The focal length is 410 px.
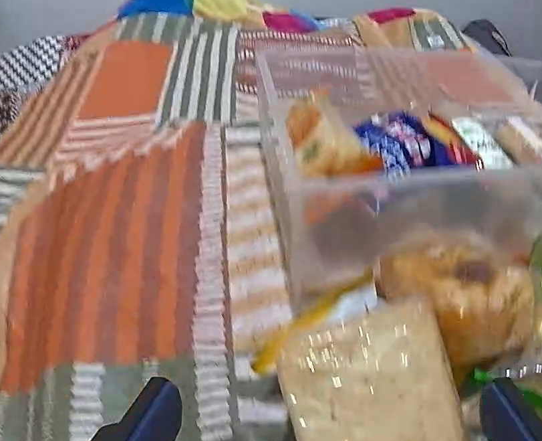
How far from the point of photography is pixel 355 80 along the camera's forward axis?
0.948 feet

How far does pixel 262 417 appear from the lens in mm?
170

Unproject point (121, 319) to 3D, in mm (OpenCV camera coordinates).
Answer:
(-86, 53, 217)

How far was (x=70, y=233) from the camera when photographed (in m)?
0.27

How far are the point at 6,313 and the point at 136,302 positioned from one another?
0.424 feet

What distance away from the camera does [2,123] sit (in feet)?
2.56

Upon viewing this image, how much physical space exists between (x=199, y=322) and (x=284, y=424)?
2.91 inches

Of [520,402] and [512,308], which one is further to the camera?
[512,308]

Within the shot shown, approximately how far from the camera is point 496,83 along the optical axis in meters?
0.30

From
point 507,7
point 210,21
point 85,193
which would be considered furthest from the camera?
point 507,7

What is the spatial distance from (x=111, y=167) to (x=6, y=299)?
13.4cm

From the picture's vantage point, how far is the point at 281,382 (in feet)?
0.41

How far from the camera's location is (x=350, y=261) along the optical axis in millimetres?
200

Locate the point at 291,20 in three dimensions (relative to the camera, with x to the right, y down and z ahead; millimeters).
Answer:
(27, -399, 752)

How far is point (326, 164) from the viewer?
0.20 m

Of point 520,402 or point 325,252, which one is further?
point 325,252

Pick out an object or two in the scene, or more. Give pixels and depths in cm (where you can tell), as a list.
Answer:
- bread packet [378, 427]: 11.6 cm
- bed [97, 211]: 27.9 cm
- clear bin [465, 186]
